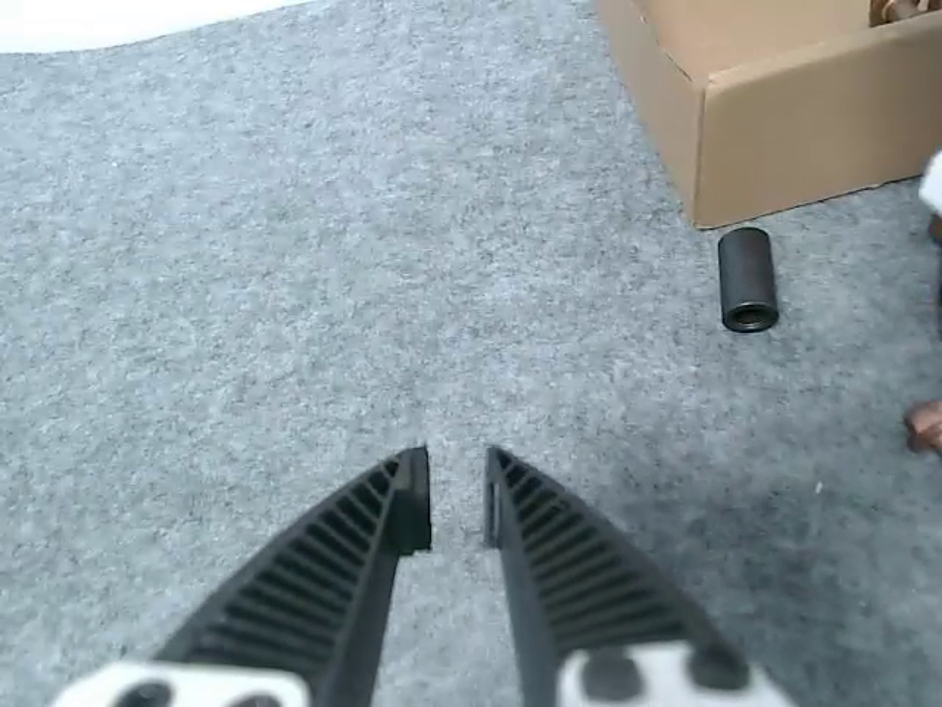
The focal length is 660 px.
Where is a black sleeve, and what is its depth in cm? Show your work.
Location: (746, 279)
Edge pixels: (744, 227), (750, 331)
Size in the image = sqrt((750 - 744)^2 + (331 - 227)^2) = 104 px
True size ≈ 3.8 cm
Distance from the camera = focal length * true size / size in the image = 660 * 3.8 / 104 = 24.1 cm
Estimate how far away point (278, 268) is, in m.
0.311
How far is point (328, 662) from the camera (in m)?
0.082
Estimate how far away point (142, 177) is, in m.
0.380
